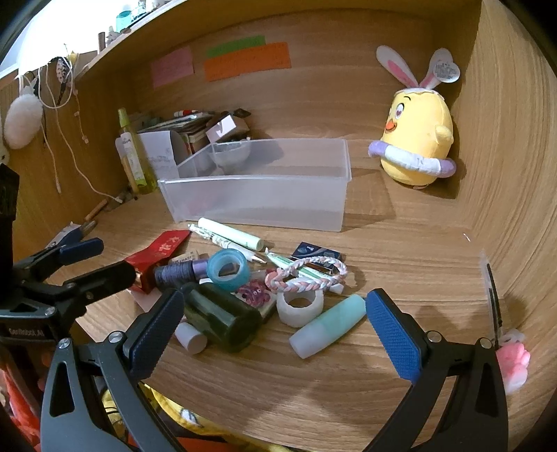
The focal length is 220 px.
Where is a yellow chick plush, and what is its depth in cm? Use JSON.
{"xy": [413, 148], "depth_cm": 25.3}
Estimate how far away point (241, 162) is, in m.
0.397
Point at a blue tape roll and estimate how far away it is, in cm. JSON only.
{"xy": [230, 283], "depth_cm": 18.2}
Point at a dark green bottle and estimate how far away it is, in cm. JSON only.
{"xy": [229, 322], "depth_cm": 13.6}
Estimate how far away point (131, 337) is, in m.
0.062
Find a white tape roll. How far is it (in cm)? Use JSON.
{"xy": [296, 317], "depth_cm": 15.8}
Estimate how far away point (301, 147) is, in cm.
34.9
